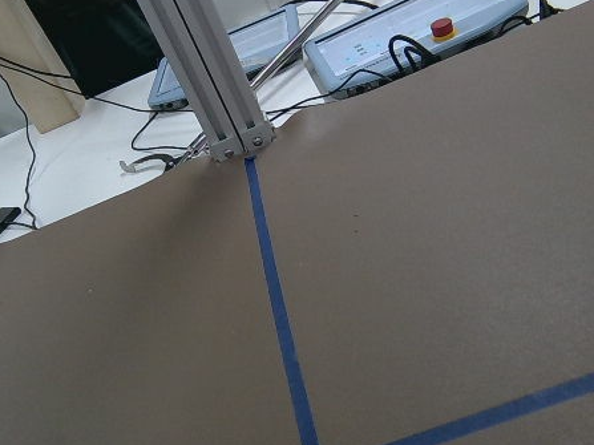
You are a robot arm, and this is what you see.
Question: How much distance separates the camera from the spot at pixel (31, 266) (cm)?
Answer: Roughly 63.0 cm.

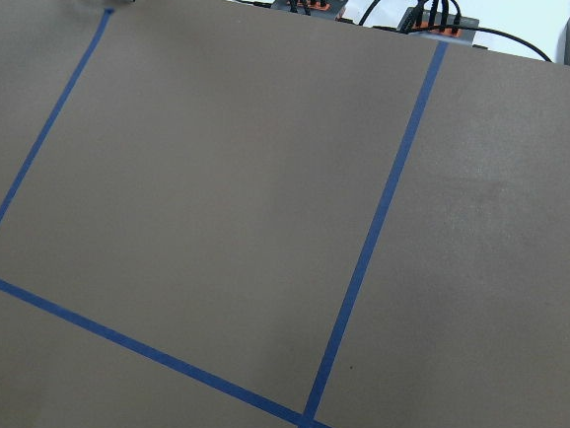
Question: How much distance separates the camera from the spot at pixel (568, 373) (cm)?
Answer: Roughly 36.8 cm.

